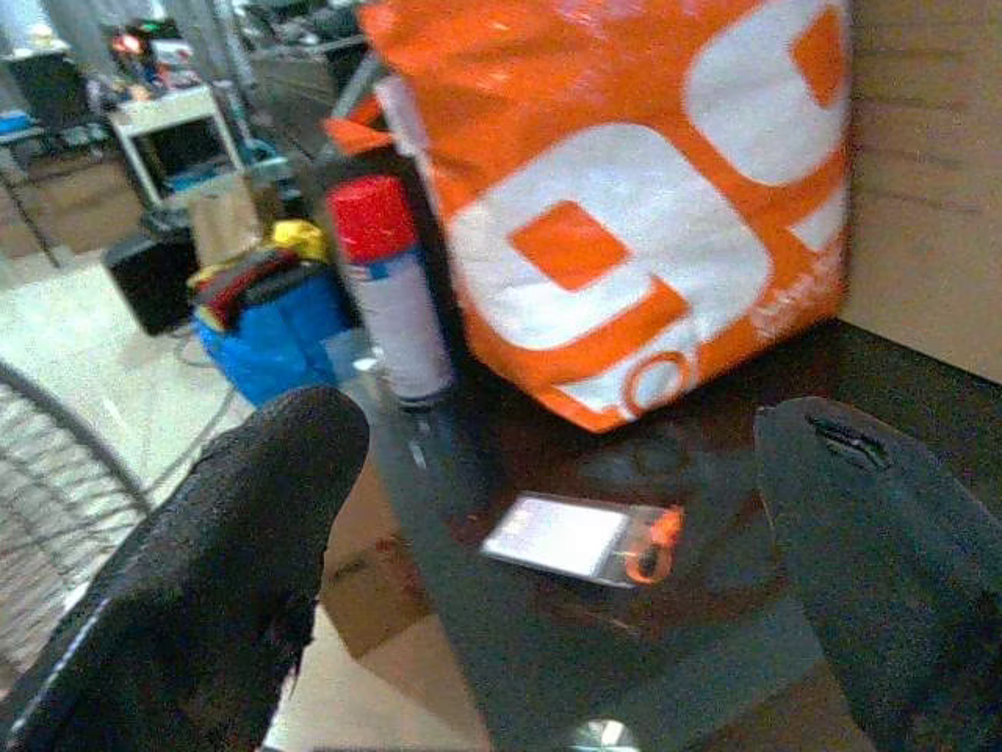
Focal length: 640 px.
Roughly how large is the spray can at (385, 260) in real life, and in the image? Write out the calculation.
Actual size ≈ 19.4 cm
Edges: (360, 179), (430, 404)
Apparent size = √((430 − 360)² + (404 − 179)²) = 236 px
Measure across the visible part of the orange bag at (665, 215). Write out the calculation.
Actual size ≈ 29.0 cm
Edges: (442, 215), (844, 215)
Apparent size = 844 − 442 = 402 px
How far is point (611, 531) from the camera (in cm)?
38.6
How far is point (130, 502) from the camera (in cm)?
31.3
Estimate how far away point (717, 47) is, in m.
0.36
